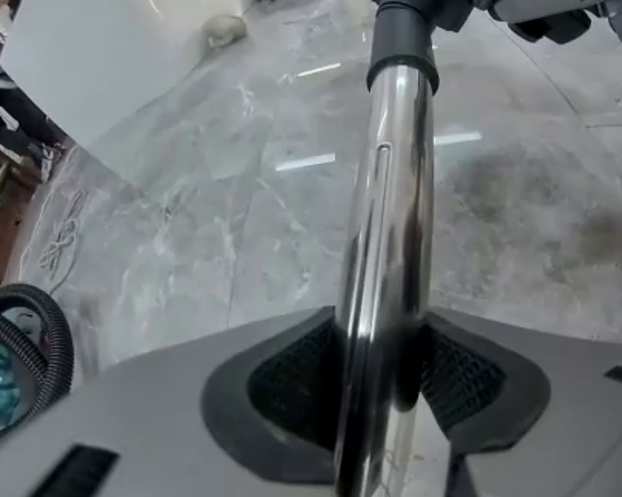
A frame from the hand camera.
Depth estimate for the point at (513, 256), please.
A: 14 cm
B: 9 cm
A
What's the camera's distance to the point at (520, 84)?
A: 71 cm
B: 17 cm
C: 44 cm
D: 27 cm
B
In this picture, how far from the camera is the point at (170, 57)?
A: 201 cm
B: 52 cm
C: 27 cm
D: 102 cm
B
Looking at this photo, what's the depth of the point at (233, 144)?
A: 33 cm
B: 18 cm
A
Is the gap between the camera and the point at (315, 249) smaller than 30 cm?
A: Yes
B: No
A
